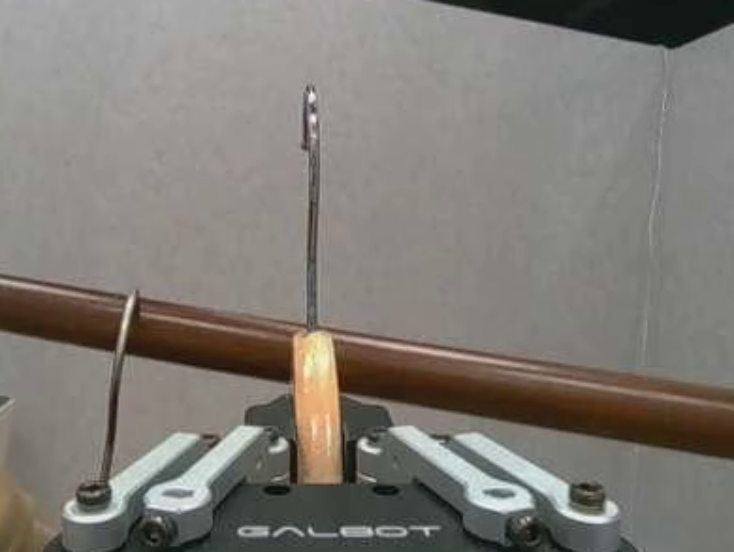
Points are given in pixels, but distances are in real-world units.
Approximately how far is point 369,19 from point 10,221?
1.065 m

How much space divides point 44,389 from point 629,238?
63.39 inches

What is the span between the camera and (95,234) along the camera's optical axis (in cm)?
180.1

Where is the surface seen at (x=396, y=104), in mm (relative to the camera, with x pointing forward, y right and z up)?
(1977, 75, 456)

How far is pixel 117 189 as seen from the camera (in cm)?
181.1

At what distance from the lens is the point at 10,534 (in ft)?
1.087

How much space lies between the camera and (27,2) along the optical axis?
173.8cm

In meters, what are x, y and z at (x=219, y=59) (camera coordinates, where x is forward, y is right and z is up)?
(1.860, -0.380, 0.559)

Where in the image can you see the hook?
(313, 200)

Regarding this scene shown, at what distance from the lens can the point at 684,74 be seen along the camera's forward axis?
209.3 cm

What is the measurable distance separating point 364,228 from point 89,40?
85.5cm

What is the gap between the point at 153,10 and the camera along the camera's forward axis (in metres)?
1.814

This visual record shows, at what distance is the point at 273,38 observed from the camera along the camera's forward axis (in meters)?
1.891

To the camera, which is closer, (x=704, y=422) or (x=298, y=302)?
(x=704, y=422)

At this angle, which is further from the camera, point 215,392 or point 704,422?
point 215,392

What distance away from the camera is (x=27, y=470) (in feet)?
5.668

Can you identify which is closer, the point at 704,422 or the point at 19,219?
the point at 704,422

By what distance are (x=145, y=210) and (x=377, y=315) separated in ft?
2.179
